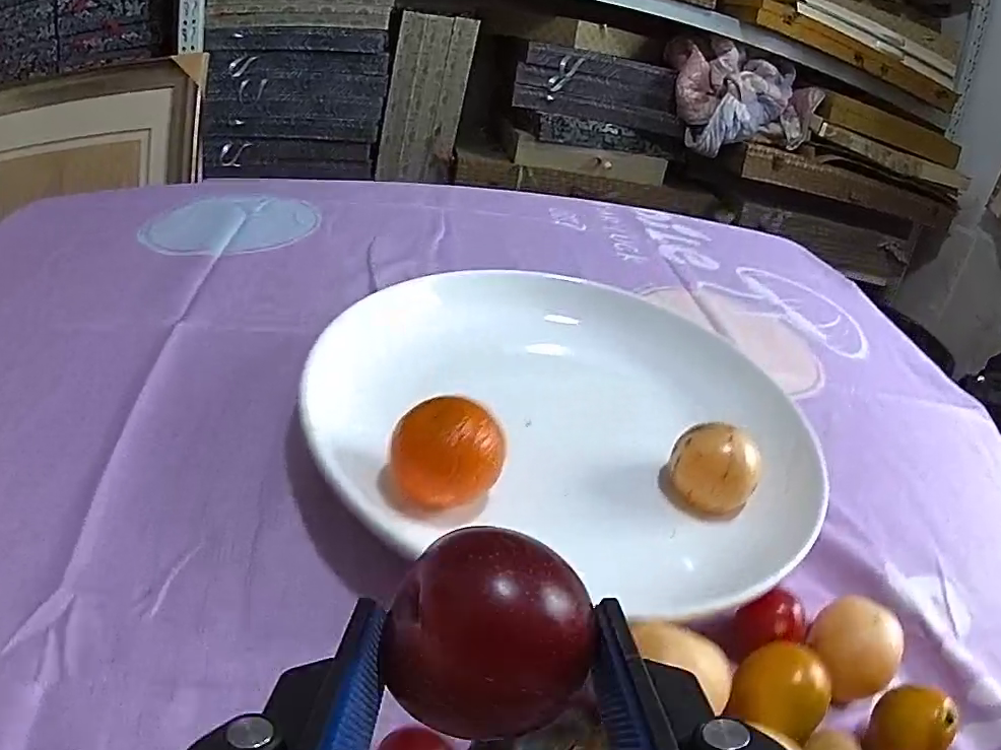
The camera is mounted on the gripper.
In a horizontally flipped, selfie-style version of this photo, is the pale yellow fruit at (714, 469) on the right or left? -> Left.
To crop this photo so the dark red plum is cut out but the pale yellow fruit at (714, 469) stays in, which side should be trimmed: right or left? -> Left.
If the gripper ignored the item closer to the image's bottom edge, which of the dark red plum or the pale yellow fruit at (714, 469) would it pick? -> The pale yellow fruit.
